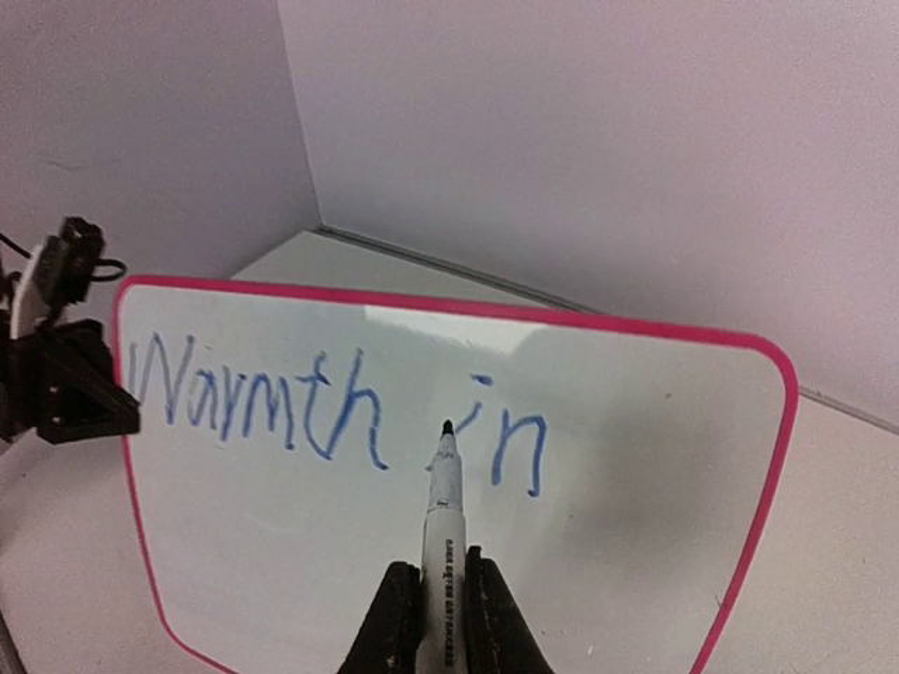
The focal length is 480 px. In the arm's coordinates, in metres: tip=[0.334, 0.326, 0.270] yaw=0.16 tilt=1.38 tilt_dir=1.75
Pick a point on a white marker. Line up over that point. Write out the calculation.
White marker: at (441, 652)
Spot straight below the gripper: (449, 579)
Error right in the image ≈ -0.001 m
Error up in the image ≈ -0.019 m
Image right, in the arm's axes = (cos(yaw), sin(yaw)) = (cos(0.16), sin(0.16)) = (0.987, 0.159)
Image up, in the arm's axes = (-sin(yaw), cos(yaw)) = (-0.159, 0.987)
Move = error right * image right + error up * image up = -0.001 * (0.987, 0.159) + (-0.019) * (-0.159, 0.987) = (0.002, -0.019) m
New position = tip + move = (0.334, 0.326) + (0.002, -0.019) = (0.336, 0.307) m
Distance to move = sqrt(0.002^2 + (-0.019)^2) = 0.019 m
Lined up before the move (within 0.02 m)? 0.019 < 0.02, so yes
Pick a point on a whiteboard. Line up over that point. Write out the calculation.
Whiteboard: at (622, 443)
Spot straight below the gripper: (449, 579)
Error right in the image ≈ 0.065 m
Error up in the image ≈ 0.070 m
Image right, in the arm's axes = (cos(yaw), sin(yaw)) = (cos(0.16), sin(0.16)) = (0.987, 0.159)
Image up, in the arm's axes = (-sin(yaw), cos(yaw)) = (-0.159, 0.987)
Move = error right * image right + error up * image up = 0.065 * (0.987, 0.159) + 0.070 * (-0.159, 0.987) = (0.053, 0.079) m
New position = tip + move = (0.334, 0.326) + (0.053, 0.079) = (0.387, 0.405) m
Distance to move = sqrt(0.053^2 + 0.079^2) = 0.095 m
Lined up before the move (within 0.02 m)? 0.095 >= 0.02, so no
